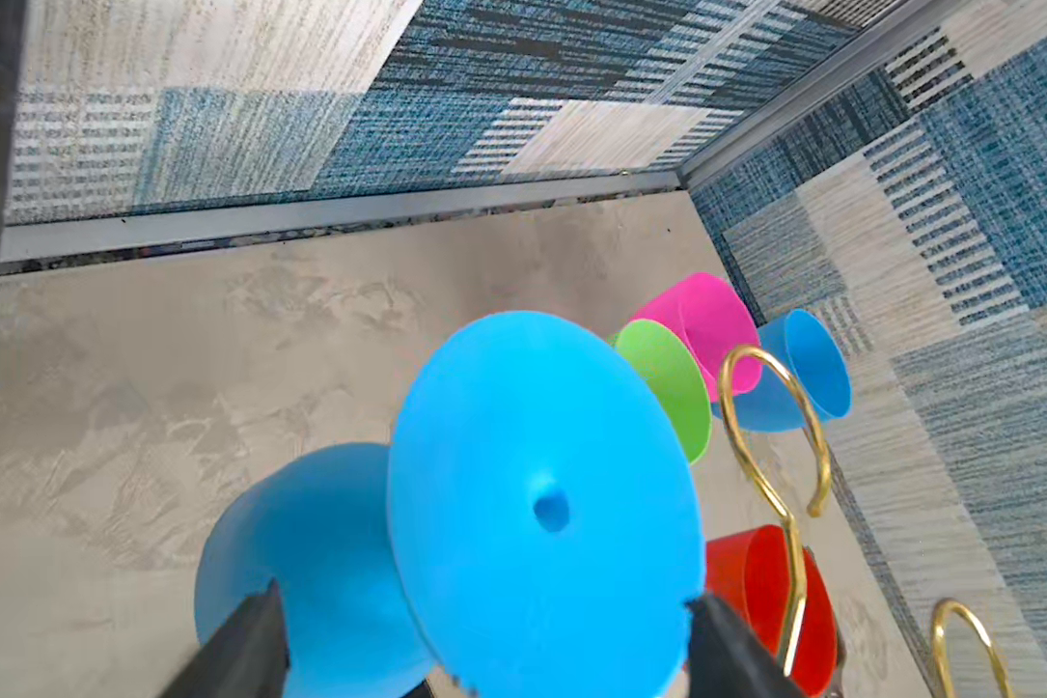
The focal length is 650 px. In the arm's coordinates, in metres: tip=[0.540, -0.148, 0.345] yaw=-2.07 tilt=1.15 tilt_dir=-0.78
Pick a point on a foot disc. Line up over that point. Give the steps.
Foot disc: at (542, 522)
Going straight down, the gripper lands at: (429, 647)
Error right in the picture ≈ 0.028 m
Error up in the picture ≈ 0.023 m
Picture right, in the arm's axes = (cos(yaw), sin(yaw)) = (cos(-2.07), sin(-2.07)) = (-0.479, -0.878)
Picture up, in the arm's axes = (-sin(yaw), cos(yaw)) = (0.878, -0.479)
Move = error right × picture right + error up × picture up = 0.028 × (-0.479, -0.878) + 0.023 × (0.878, -0.479) = (0.007, -0.036) m
Target = tip + move = (0.540, -0.148) + (0.007, -0.036) = (0.547, -0.184) m
Length of the move = √(0.007² + (-0.036)²) = 0.037 m
Lined up to begin with (within 0.02 m)? 0.037 ≥ 0.02, so no
